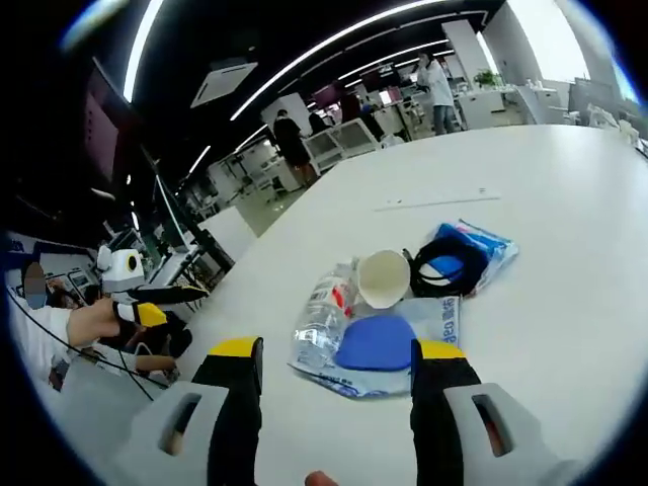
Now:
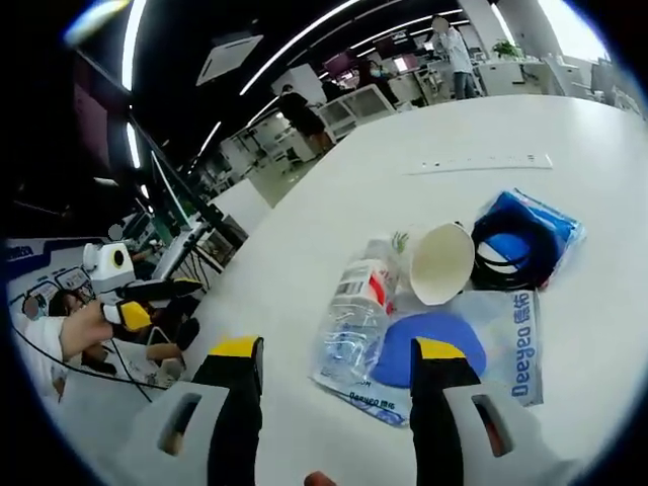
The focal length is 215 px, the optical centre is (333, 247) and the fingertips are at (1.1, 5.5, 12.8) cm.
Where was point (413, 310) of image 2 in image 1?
[368, 314]
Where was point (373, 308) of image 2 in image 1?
[335, 310]
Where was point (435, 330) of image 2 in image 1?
[383, 327]
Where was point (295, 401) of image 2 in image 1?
[277, 385]
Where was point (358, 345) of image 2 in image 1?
[325, 338]
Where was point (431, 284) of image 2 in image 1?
[377, 293]
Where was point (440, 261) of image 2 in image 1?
[381, 277]
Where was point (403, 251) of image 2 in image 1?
[356, 270]
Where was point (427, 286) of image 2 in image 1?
[374, 294]
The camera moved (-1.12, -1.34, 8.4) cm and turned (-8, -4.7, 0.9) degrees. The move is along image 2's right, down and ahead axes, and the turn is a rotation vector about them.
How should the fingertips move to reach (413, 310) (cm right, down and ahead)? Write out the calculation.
Same point in image 1: (368, 314)
Lens distortion: too large to triangulate
Estimated depth ≈ 19.8 cm
Right of the camera ≈ 8.0 cm
Down from the camera ≈ 6.3 cm
Offset = (right, down, depth) - fingertips = (8.0, 6.3, 19.8) - (1.1, 5.5, 12.8) = (6.9, 0.8, 7.0) cm
Between the fingers? no
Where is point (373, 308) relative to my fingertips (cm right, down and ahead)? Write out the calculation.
Same point in image 1: (335, 310)
Lens distortion: small
Corrected for the turn = (335, 310) rotated by (8, 4.7, -0.9) degrees = (353, 278)
Shift in y = 278 - 308 = -30 px
Pixels from centre = 278 - 247 = 31 px
Depth = (focal length · move down - pixels from centre · move ahead) / shift = (215 · (-1.34) - 31 · 8.4) / (-30) = (-288.1 - 260.4) / (-30) = -548.5 / (-30) = 18.3 cm
Right of the camera ≈ 3.6 cm
Down from the camera ≈ 5.4 cm
Offset = (right, down, depth) - fingertips = (3.6, 5.4, 18.3) - (1.1, 5.5, 12.8) = (2.5, -0.1, 5.5) cm
Between the fingers? no
